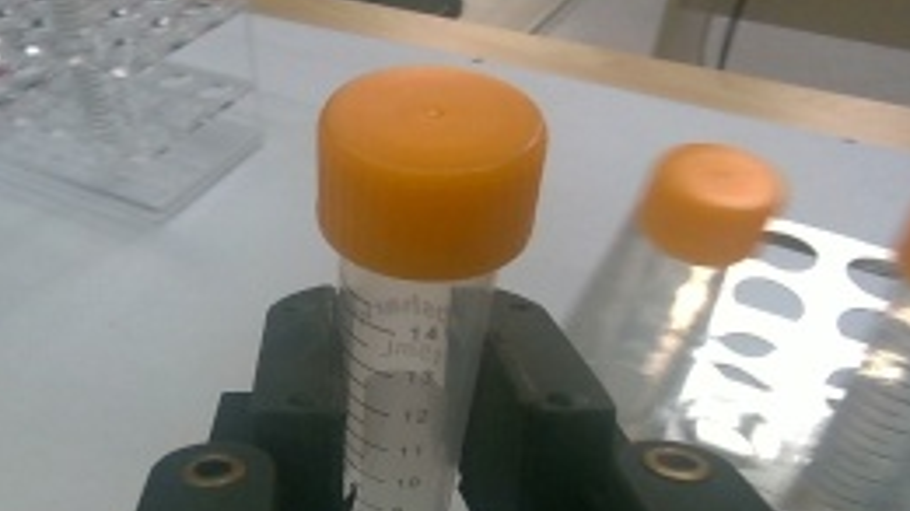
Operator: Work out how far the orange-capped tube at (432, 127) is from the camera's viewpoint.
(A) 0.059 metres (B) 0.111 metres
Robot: A
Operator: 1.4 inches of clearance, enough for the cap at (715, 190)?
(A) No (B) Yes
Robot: B
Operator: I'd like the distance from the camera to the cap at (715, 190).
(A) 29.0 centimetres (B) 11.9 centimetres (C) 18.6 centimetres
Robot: B
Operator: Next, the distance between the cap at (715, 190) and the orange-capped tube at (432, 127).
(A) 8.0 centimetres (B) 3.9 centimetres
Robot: A
